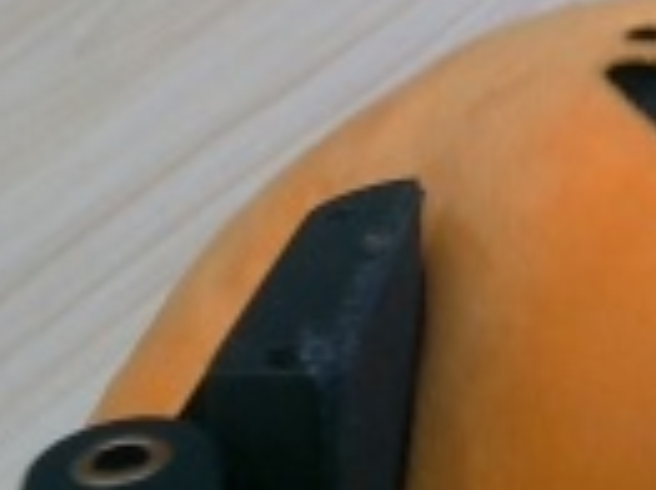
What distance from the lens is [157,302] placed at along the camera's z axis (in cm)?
24.0

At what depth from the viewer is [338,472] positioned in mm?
75

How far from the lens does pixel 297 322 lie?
80 millimetres

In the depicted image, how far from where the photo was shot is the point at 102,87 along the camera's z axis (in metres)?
0.282

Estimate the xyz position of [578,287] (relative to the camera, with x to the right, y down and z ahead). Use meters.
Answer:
(0.021, 0.004, 0.092)

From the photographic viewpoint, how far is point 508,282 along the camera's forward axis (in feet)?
0.311

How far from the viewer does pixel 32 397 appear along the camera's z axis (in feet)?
0.765

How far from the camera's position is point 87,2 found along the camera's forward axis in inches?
11.91

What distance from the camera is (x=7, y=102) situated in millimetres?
286

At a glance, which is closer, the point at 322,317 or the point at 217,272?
the point at 322,317

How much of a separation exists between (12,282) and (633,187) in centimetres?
18.0

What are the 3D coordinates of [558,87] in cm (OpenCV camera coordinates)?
(2.5, -1.7, 11.5)

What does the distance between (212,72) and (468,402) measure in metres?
0.198

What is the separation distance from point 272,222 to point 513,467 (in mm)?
55

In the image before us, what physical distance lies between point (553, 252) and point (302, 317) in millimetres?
26

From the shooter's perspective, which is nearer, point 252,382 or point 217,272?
point 252,382

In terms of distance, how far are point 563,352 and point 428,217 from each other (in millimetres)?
26

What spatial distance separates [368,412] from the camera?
0.081 m

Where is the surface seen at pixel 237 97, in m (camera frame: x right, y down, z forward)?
(-0.020, -0.036, 0.271)

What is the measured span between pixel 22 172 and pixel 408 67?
9.1 cm
